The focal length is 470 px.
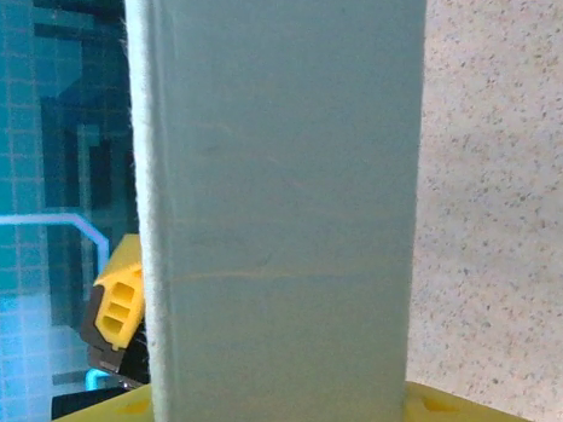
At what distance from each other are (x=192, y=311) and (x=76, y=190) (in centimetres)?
78.5

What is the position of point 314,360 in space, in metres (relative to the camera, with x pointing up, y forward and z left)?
(-0.023, 0.072, -0.005)

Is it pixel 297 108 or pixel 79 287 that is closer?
pixel 297 108

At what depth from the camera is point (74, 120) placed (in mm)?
765

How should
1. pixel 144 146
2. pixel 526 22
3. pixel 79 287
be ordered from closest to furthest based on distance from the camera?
pixel 144 146 → pixel 526 22 → pixel 79 287

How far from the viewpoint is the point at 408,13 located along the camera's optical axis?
2.64 inches

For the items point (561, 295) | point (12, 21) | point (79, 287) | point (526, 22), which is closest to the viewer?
point (561, 295)

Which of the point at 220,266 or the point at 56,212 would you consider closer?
the point at 220,266

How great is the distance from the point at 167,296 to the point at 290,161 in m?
0.025

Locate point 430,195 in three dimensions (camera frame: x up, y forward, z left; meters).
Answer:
(0.012, 0.363, -0.114)

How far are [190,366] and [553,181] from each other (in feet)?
0.872

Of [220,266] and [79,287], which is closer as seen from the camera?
[220,266]

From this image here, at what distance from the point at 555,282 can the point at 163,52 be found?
0.276 metres

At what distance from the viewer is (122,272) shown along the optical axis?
0.226m

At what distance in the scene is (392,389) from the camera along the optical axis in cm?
7.6

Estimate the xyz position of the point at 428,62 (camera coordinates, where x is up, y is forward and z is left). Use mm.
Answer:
(113, 364, -112)

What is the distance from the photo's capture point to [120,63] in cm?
78.3

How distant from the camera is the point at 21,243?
2.470 feet

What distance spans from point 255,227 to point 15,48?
0.807 meters

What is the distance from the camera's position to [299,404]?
0.236 feet

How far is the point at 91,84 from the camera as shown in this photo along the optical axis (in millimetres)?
769

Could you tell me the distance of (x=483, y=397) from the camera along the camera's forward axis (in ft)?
1.034
